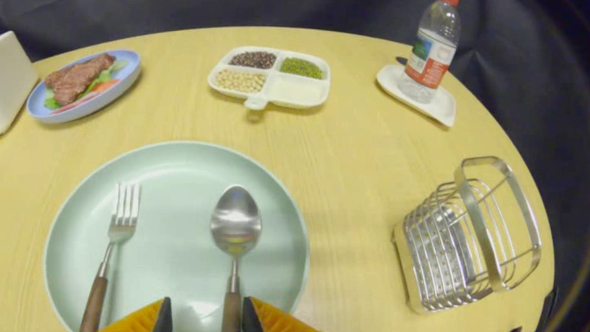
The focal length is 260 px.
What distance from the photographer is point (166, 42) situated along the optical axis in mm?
446

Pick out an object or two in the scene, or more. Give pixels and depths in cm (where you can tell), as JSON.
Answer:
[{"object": "fork", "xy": [111, 245], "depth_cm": 15.9}, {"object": "water bottle", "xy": [431, 48]}, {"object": "table", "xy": [356, 156], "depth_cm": 28.4}, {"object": "pale green plate", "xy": [176, 169], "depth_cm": 22.2}, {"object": "wire cutlery holder", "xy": [465, 236]}, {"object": "spoon", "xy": [233, 245], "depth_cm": 18.4}]

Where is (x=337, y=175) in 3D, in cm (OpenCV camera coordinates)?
(4.3, 1.0, 26.1)

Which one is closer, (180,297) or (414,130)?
(180,297)

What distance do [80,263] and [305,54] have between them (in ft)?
1.451

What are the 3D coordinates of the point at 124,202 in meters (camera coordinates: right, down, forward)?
(-0.144, 0.035, 0.189)

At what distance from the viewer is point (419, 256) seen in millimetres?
187

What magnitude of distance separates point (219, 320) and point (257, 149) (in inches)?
7.38

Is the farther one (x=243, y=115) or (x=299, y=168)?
(x=243, y=115)

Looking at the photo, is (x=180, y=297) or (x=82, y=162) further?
(x=82, y=162)

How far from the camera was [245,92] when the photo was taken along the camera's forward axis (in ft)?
1.034

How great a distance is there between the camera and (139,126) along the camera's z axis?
0.883 ft

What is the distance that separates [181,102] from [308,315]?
30.7cm

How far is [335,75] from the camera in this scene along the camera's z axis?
1.312ft

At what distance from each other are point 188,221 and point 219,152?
0.243 feet

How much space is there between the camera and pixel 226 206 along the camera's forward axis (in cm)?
20.5

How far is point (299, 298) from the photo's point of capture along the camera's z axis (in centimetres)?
15.4

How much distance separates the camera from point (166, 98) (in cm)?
31.1
